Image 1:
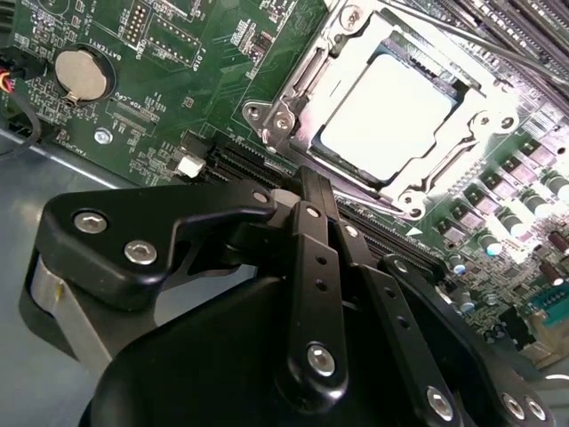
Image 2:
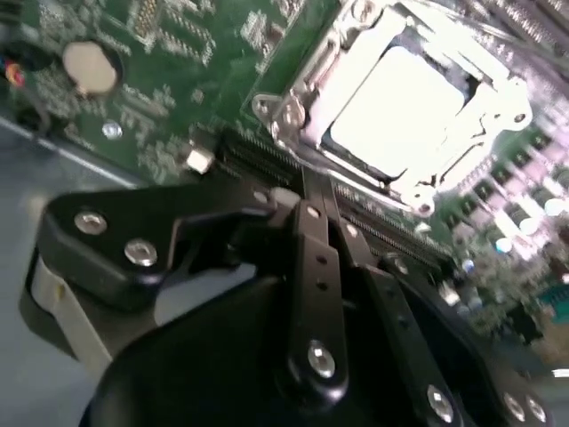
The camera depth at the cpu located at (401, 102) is 139 mm.
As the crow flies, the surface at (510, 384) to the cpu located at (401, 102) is 102 mm.
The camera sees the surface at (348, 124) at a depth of 146 mm.
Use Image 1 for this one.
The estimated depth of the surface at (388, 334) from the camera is 77 mm.
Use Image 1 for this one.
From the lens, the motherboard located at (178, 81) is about 145 mm away.
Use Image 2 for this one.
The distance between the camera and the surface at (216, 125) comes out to 156 mm.
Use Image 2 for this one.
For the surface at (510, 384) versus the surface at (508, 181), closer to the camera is the surface at (510, 384).
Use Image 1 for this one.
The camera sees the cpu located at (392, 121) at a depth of 144 mm.
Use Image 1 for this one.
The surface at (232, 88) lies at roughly 146 mm from the camera.
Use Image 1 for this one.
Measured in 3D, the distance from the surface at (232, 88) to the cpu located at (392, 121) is 67 mm.
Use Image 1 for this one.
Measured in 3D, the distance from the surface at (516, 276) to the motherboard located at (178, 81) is 207 mm.
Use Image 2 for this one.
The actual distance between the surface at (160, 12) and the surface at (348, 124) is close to 84 mm.
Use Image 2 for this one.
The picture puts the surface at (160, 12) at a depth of 132 mm.
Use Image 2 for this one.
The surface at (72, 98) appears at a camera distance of 152 mm.
